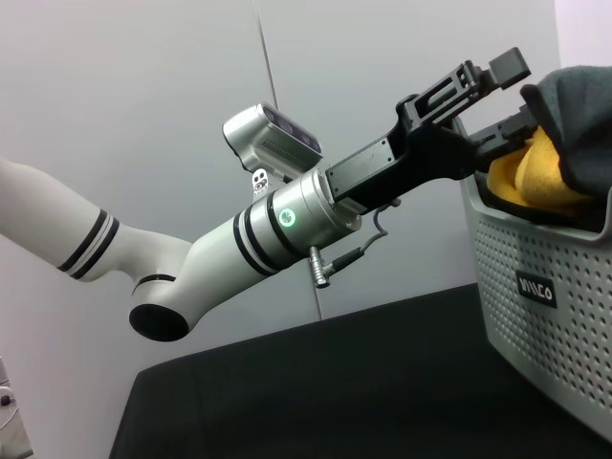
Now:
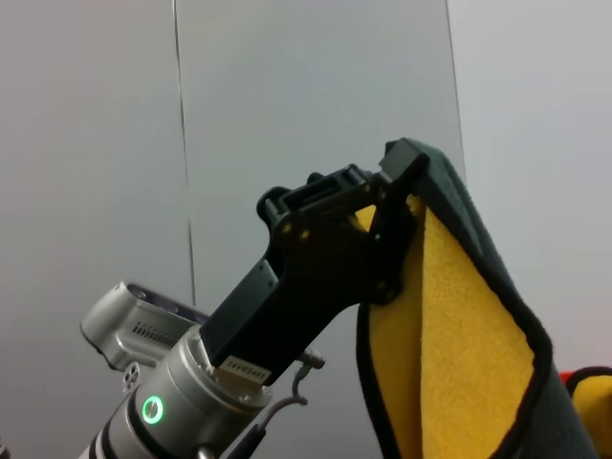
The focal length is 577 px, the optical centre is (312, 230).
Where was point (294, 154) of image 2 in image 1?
out of view
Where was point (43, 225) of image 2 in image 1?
[130, 39]
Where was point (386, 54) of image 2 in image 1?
out of view
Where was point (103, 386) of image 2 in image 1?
[210, 177]
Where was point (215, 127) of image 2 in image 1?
out of view
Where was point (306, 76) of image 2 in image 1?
out of view
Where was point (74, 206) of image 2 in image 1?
[152, 17]
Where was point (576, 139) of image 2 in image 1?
out of view
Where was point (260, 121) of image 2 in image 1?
out of view
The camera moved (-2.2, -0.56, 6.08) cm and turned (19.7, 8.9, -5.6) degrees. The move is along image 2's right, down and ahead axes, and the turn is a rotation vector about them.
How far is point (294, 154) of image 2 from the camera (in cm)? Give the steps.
In image 1: out of view, so can't triangulate
Estimated depth ~ 68.2 cm
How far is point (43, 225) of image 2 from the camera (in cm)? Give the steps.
In image 1: (130, 39)
Lens distortion: small
Corrected for the turn = (130, 39) rotated by (-19.7, -8.9, 5.6) degrees = (49, 218)
Parallax in y = 218 - 225 = -7 px, too small to triangulate
Estimated depth ~ 59.4 cm
